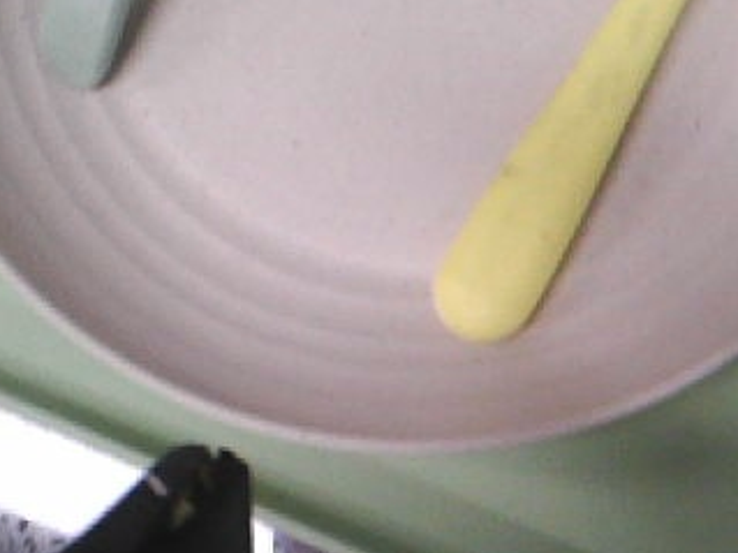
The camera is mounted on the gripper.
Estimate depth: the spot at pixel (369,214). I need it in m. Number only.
0.246
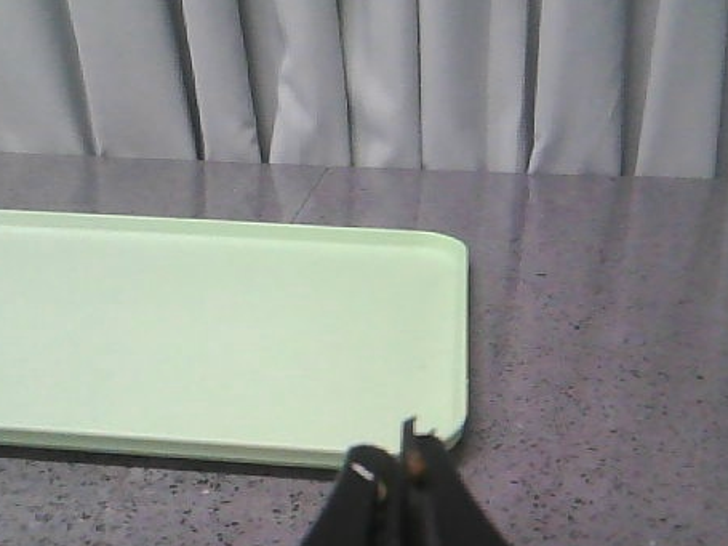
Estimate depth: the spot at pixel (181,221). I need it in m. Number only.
0.541
